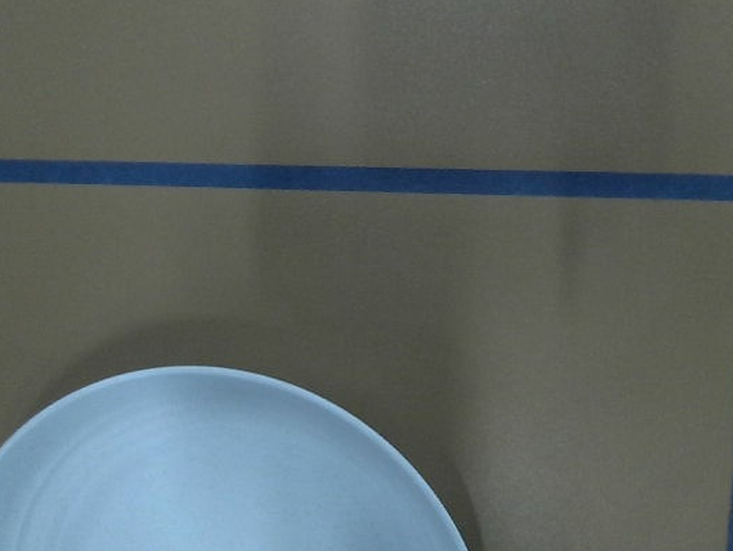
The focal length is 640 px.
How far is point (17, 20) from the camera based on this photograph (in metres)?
0.280

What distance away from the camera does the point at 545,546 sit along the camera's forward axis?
0.855 ft

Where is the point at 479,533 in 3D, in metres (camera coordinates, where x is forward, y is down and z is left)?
(0.265, 0.108, -0.047)

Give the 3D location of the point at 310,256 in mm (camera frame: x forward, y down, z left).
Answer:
(268, -8, 23)

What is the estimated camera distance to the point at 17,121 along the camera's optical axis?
0.283 m

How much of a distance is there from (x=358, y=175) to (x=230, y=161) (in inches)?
2.15

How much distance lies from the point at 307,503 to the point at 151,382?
8.2 cm

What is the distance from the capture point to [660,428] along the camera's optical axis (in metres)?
0.251

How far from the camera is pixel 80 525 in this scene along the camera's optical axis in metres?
0.282

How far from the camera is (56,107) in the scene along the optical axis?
0.918 feet

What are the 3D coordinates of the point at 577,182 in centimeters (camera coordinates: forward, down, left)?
(25.1, -3.7, -8.3)

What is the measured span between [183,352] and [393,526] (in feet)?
0.378

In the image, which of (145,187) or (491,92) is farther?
(145,187)

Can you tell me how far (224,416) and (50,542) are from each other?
3.90 inches

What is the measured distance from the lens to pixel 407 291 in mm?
263

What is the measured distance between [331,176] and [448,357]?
89mm

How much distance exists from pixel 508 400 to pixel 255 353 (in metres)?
0.108

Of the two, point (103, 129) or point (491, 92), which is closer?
point (491, 92)

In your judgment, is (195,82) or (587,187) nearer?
(587,187)

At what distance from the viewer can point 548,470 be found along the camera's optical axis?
0.259 metres

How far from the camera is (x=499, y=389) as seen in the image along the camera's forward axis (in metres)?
0.260
